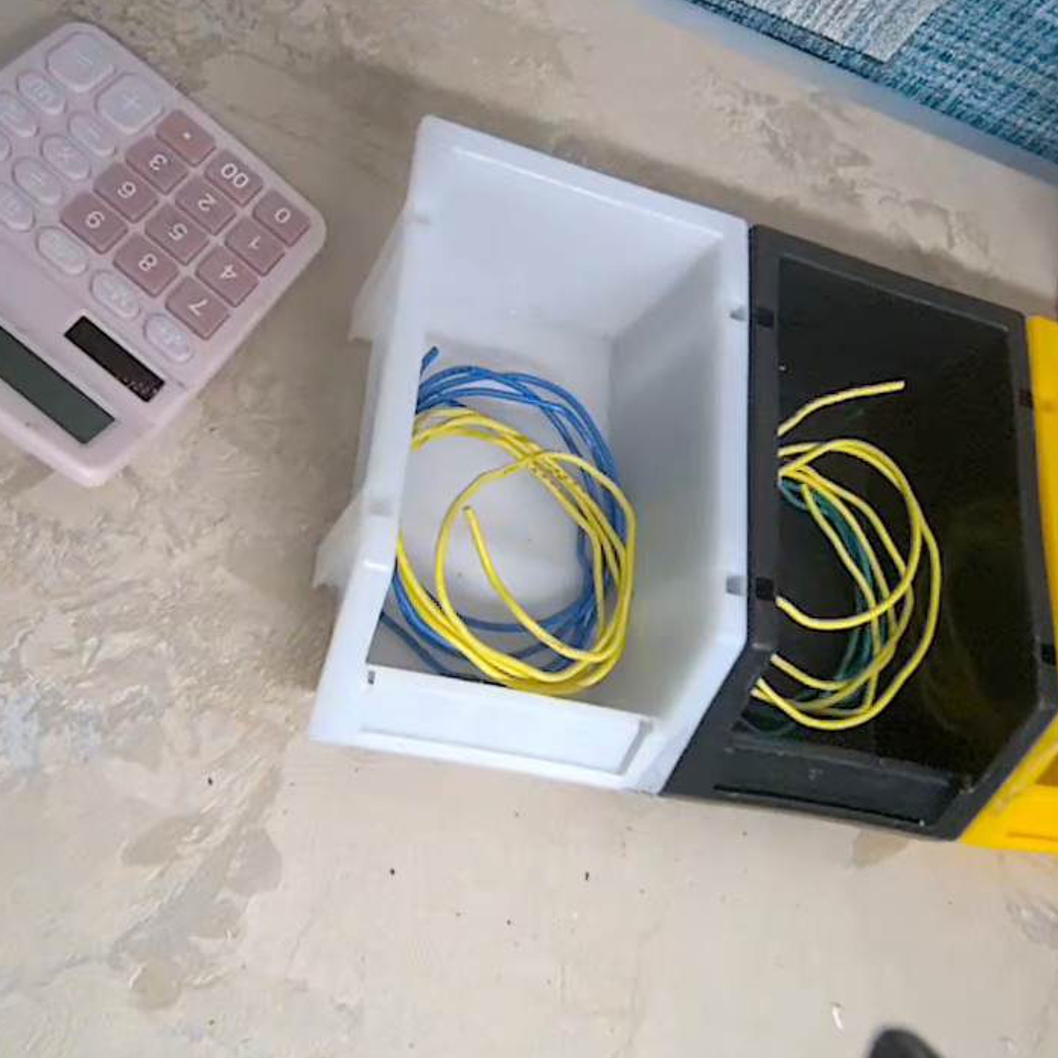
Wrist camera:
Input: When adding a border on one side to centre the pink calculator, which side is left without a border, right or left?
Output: right
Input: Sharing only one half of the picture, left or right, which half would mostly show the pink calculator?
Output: left
